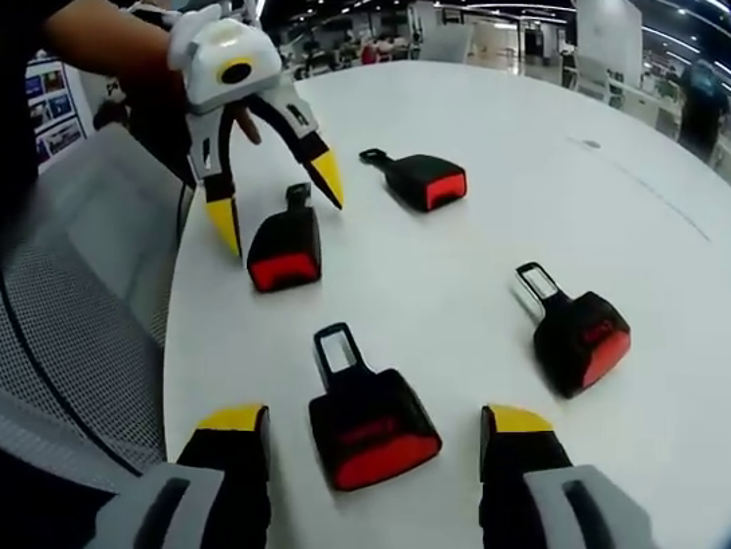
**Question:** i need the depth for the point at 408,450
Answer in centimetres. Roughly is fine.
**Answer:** 9 cm from the camera.

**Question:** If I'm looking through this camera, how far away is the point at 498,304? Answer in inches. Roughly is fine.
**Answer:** Roughly 6 in.

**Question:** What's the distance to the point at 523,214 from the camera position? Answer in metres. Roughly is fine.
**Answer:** That's 0.22 m.

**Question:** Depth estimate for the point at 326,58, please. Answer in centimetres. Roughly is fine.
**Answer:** Depth: 442 cm.

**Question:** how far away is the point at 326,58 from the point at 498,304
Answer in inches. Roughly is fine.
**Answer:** I get 241 in.

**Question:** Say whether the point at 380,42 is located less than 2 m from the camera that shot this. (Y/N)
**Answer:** N

